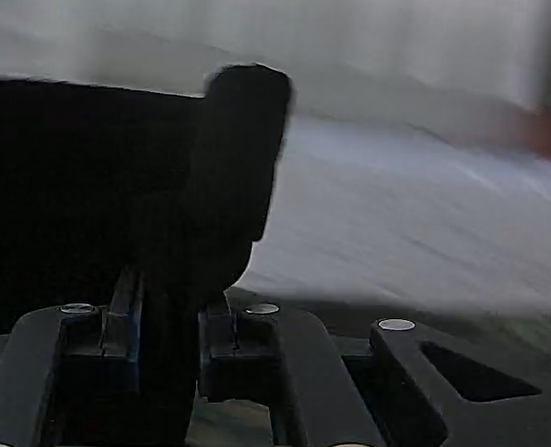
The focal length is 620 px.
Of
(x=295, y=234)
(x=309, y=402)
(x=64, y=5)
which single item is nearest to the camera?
(x=309, y=402)

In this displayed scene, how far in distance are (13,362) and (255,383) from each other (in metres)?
0.040

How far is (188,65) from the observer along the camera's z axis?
5.180 feet

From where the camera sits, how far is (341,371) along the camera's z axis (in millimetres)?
88

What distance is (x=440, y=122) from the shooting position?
5.704 feet

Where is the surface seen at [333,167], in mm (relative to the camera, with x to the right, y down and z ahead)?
(102, -96, 1092)

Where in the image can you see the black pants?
(12, 206)

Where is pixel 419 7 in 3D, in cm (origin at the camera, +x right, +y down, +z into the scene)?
(41.8, -58.8, 163.6)

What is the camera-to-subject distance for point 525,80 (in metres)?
1.735

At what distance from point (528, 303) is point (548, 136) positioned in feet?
4.253

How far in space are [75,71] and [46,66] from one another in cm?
9.7

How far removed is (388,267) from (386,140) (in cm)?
82.7

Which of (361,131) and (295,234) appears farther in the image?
(361,131)

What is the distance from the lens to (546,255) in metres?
0.829

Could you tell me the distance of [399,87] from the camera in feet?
5.556

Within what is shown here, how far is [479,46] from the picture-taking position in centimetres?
169.0

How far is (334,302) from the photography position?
543 mm
